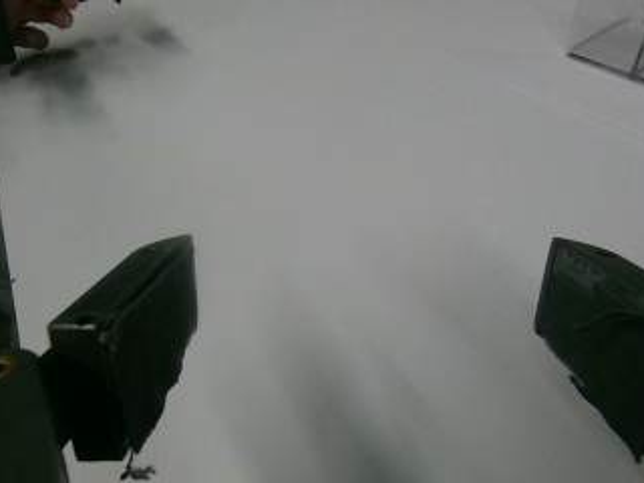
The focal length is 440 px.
Looking at this photo, what's the depth of the spot at 232,258?
A) 3.9 inches
B) 5.5 inches
C) 2.7 inches
D) 7.8 inches
D)
quick check: the spot at 107,43 or the spot at 312,93 closer to cam?
A) the spot at 312,93
B) the spot at 107,43
A)
How far from the camera would you say the spot at 628,109 is?
A) 8.4 inches
B) 32.6 inches
C) 16.6 inches
D) 4.3 inches
A)
Camera-to-spot at 498,67 range?
A) 10.2 inches
B) 22.3 inches
C) 4.6 inches
A)
Can you tell how far the spot at 166,71 is from the camera?
A) 13.2 inches
B) 7.6 inches
A)
What depth would a depth sensor at the camera report for the spot at 103,172?
A) 10.3 inches
B) 20.9 inches
A)
How far is the spot at 232,258 away from the spot at 628,109?
A) 5.6 inches
B) 3.8 inches
C) 8.1 inches
C)
how far is it the spot at 312,93 to the spot at 107,43
A) 5.2 inches
B) 9.5 inches
B)
